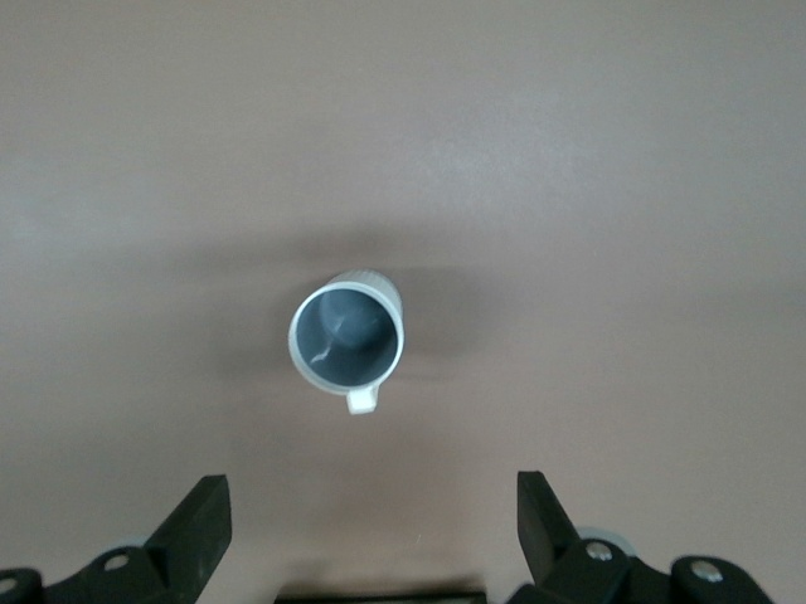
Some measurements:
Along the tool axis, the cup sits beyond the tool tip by 28.4 cm.
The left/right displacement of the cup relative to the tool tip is 4.2 cm to the left.
